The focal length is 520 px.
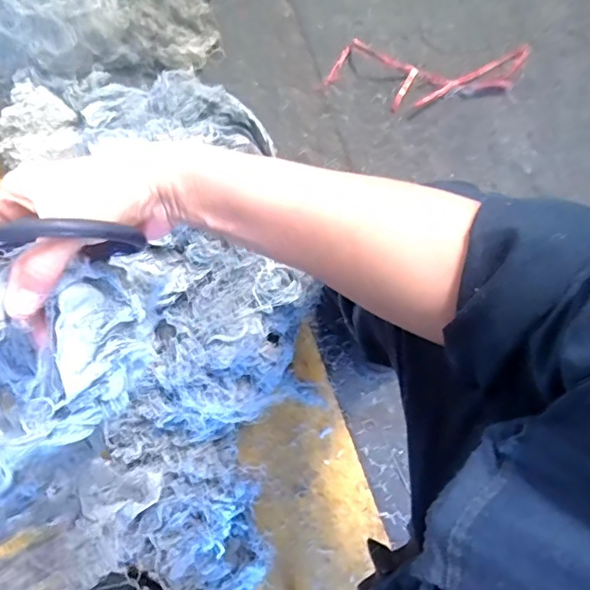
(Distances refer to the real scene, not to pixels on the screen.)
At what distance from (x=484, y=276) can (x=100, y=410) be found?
0.819 ft

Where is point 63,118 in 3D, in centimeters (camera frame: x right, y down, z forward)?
(-39.1, -29.8, 88.2)

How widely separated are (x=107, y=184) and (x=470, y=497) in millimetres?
256

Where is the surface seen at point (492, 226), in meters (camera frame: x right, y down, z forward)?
(0.104, -0.036, 0.274)

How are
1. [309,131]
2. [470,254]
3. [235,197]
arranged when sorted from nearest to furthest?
[470,254], [235,197], [309,131]

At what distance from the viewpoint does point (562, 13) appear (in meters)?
0.99

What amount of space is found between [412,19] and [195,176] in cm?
80.5

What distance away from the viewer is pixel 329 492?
2.611 ft

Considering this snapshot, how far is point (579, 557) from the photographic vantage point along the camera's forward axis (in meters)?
0.20

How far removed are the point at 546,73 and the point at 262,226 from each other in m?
0.86

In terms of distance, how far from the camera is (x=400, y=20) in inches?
36.85

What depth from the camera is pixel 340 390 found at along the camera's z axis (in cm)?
81.9

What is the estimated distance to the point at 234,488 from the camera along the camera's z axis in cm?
75.7

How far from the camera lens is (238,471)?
2.497ft

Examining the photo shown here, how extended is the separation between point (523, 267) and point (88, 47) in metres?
0.86

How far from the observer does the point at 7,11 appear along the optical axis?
2.697ft

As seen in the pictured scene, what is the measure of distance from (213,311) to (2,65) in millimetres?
581

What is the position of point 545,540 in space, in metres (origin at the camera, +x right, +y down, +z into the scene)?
(0.099, 0.098, 0.208)

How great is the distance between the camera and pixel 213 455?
2.507 feet

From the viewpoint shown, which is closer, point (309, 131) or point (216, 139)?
point (216, 139)

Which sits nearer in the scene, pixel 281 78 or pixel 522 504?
pixel 522 504

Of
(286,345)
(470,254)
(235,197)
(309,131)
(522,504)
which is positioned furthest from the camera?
(309,131)

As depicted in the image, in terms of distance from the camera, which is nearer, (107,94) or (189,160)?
(189,160)
